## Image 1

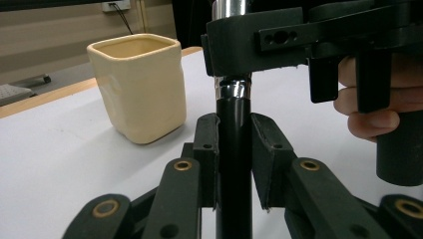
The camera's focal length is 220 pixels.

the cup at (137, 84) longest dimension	13.4 cm
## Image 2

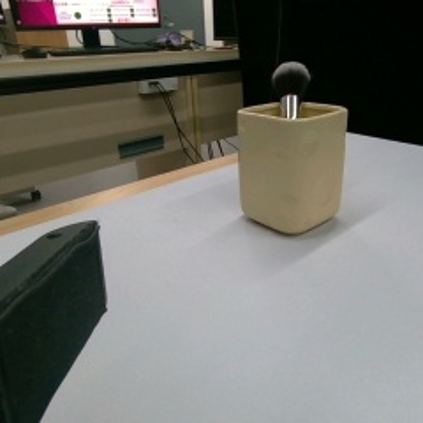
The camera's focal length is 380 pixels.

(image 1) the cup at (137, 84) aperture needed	9.6 cm
